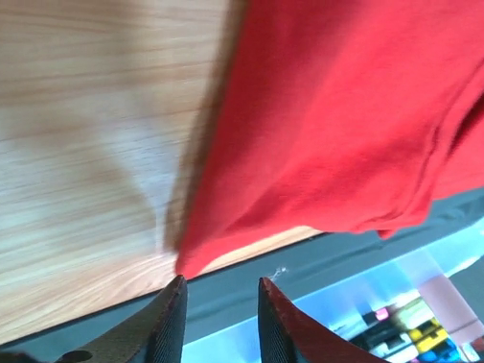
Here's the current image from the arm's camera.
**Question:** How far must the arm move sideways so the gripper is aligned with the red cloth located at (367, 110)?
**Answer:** right: 5 cm

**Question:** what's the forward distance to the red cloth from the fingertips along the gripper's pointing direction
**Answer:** 3 cm

